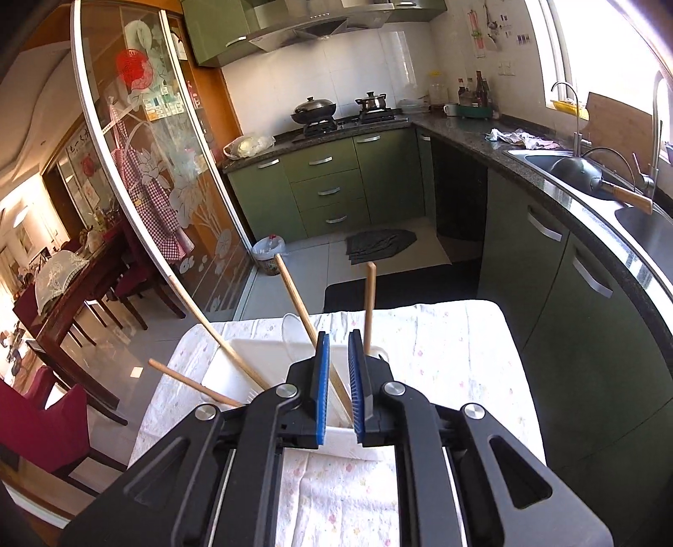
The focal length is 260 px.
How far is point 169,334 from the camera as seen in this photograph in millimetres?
1638

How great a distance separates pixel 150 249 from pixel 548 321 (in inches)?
55.31

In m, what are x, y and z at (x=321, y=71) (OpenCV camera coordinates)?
(-0.103, -1.617, 1.557)

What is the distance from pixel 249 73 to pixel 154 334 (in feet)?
7.371

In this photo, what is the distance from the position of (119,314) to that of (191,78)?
2.389 meters

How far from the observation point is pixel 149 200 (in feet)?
2.998

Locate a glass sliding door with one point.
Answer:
(147, 168)

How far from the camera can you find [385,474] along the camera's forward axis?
0.218m

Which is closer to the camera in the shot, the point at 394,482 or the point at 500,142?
the point at 394,482

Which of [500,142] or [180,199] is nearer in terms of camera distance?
[500,142]

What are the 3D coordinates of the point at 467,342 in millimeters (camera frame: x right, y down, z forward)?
(184, 89, 319)

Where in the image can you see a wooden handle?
(299, 303)

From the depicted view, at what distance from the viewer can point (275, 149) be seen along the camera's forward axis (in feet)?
5.035

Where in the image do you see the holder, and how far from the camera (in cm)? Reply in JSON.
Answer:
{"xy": [221, 375], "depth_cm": 19.9}

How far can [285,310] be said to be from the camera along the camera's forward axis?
1551 millimetres

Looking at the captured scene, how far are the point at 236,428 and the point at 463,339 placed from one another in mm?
336

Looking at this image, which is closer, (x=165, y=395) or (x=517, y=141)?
(x=165, y=395)

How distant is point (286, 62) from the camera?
1488mm

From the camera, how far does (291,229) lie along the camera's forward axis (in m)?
1.896

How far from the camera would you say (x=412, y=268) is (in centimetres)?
154.5
